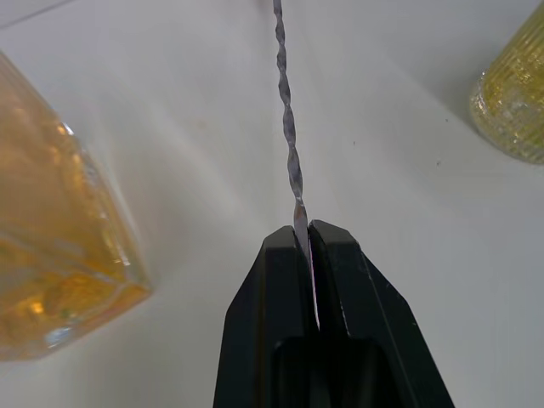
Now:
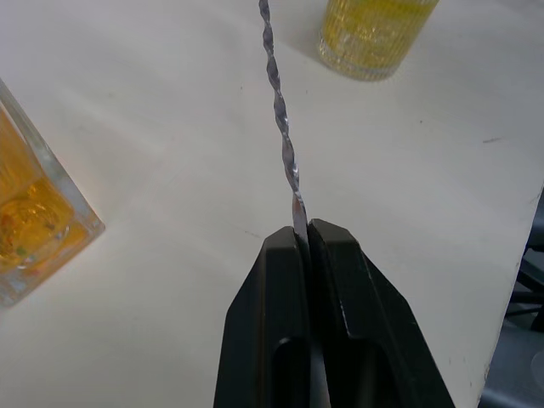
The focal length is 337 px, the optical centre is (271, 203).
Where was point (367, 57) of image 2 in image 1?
[543, 134]
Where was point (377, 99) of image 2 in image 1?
[541, 192]
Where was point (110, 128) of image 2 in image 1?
[200, 166]
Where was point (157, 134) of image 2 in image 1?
[247, 184]
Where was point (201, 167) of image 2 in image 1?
hidden
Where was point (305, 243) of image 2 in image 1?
on the gripper
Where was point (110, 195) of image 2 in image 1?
[179, 247]
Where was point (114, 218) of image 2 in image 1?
[174, 278]
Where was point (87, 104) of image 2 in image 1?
[183, 132]
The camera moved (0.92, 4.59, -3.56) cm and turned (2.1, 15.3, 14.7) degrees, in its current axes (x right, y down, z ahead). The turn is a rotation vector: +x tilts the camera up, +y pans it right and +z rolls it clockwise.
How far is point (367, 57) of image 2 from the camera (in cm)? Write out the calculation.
In image 1: (543, 134)
Lens distortion: too large to triangulate
Depth ≈ 23.2 cm
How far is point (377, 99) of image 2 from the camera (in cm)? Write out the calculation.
In image 1: (541, 192)
Lens distortion: too large to triangulate
Depth ≈ 23.6 cm
